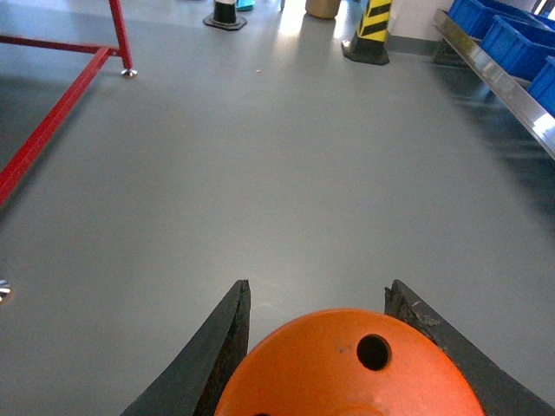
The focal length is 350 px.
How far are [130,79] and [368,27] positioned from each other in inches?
65.63

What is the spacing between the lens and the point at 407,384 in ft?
0.214

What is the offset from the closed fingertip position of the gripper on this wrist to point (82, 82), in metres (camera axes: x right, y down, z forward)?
(-0.956, -0.658, 1.539)

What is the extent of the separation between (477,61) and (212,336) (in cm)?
241.3

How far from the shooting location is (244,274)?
1.218 meters

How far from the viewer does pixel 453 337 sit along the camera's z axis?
67 millimetres

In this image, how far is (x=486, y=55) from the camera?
193.1 cm

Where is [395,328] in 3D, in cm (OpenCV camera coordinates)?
(2.4, 2.4, 7.4)

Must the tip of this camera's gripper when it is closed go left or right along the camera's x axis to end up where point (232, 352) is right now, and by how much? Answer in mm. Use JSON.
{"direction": "left", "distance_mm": 19}

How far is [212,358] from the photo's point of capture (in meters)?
0.068

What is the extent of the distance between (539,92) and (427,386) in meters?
2.047

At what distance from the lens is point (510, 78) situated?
1744 mm

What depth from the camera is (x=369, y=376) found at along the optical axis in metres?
0.062

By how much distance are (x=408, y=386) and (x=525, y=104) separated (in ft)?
6.602

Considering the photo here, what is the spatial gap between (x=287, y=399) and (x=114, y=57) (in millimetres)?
2494

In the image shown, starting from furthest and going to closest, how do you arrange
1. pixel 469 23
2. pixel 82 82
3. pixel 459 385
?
pixel 469 23, pixel 82 82, pixel 459 385

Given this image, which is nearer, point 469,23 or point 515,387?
point 515,387

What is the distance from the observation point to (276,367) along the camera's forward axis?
0.065 m

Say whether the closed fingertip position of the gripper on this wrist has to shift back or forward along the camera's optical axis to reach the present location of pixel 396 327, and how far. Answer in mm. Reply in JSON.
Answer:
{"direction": "back", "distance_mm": 27}

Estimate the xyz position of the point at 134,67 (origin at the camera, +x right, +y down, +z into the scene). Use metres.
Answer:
(-0.883, -0.894, 2.071)

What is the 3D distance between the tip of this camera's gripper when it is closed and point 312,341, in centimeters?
3.5

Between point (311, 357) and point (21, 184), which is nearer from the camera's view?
point (311, 357)

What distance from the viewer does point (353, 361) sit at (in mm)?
63

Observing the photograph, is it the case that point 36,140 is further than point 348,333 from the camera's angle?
Yes

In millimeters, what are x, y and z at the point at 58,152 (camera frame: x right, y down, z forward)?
(-969, -274, 1497)

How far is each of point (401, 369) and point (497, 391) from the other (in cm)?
1.7

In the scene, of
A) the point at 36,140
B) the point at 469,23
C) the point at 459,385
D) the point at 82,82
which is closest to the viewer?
the point at 459,385
